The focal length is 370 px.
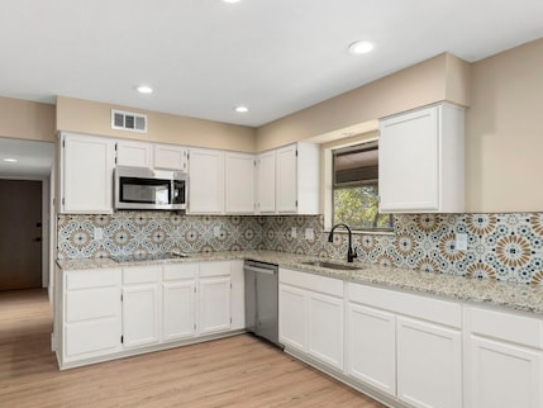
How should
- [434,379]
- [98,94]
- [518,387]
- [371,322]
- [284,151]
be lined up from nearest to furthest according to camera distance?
[518,387] → [434,379] → [371,322] → [98,94] → [284,151]

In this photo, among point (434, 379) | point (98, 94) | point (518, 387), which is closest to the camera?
point (518, 387)

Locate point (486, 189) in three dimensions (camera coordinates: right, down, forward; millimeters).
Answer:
(1500, -99, 2662)

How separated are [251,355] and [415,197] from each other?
82.3 inches

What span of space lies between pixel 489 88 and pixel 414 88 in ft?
1.60

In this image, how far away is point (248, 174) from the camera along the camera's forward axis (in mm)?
4670

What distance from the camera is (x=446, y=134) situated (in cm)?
268

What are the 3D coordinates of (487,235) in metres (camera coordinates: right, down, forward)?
(1.50, 0.22, 2.63)

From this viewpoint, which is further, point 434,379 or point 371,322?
point 371,322

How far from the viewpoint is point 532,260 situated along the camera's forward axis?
2403mm

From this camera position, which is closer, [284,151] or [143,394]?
[143,394]

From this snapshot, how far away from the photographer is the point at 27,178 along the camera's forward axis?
7.19m

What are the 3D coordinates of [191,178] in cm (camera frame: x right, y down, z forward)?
(-91, -29, 423)

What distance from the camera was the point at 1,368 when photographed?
318 centimetres

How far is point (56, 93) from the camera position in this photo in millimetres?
3378

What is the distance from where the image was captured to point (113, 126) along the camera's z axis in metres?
3.72

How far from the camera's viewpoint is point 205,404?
2.58 metres

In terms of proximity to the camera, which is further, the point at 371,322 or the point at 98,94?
the point at 98,94

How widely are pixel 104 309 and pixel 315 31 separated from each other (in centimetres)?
287

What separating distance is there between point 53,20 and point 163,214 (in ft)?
7.99

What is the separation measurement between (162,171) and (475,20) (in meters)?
3.03

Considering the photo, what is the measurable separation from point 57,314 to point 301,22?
3.27 m

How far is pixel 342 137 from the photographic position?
3933mm
